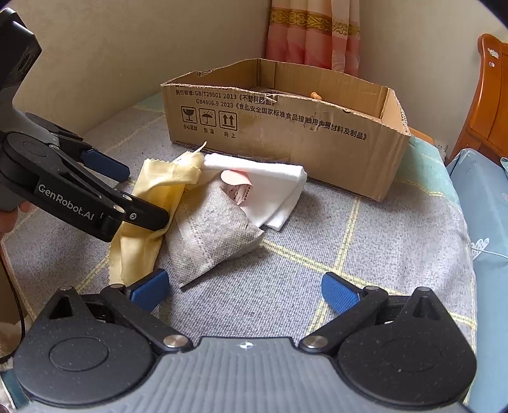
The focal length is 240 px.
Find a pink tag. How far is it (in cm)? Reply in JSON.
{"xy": [238, 181], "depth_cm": 16.7}
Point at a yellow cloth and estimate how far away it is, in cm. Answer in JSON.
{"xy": [135, 247], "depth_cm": 13.7}
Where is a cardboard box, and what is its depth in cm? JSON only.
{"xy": [350, 138], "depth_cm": 17.3}
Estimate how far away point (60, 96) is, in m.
0.25
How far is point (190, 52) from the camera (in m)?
0.45
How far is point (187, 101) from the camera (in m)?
0.22
